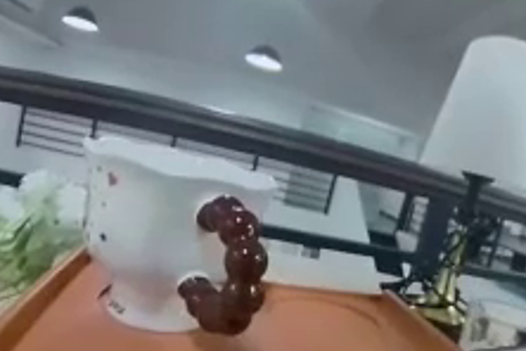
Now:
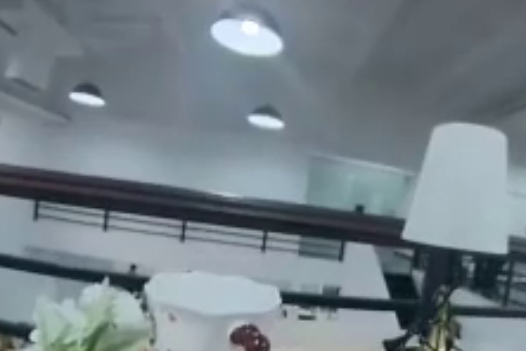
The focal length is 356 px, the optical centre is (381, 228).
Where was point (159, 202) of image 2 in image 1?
[149, 113]
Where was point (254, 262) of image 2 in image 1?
hidden
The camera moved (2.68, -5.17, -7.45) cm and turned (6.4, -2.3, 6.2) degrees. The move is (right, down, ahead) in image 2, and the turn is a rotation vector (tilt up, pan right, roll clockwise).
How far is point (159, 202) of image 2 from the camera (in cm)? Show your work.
Match in image 1: (149, 113)
Lens distortion: too large to triangulate
Estimated depth ≈ 74.1 cm
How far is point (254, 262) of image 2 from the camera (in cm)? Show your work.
Match in image 1: hidden, so can't triangulate
Estimated depth ≈ 573.8 cm
